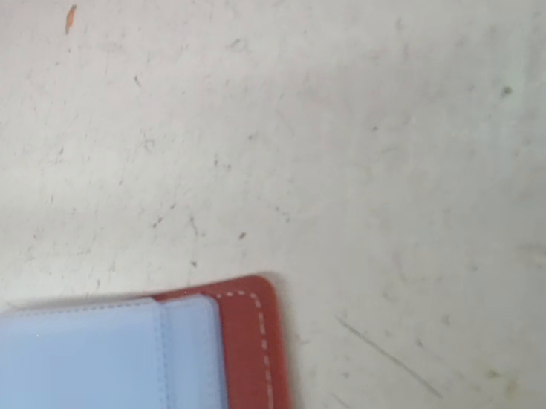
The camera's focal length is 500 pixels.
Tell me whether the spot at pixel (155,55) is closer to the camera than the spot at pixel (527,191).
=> no
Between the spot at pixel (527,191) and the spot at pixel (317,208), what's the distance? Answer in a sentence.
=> The estimated distance from the spot at pixel (317,208) to the spot at pixel (527,191) is 3.4 centimeters.
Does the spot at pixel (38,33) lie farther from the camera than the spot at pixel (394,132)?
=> yes
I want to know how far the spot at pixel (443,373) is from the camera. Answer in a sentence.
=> The camera is separated from the spot at pixel (443,373) by 10.4 centimeters.
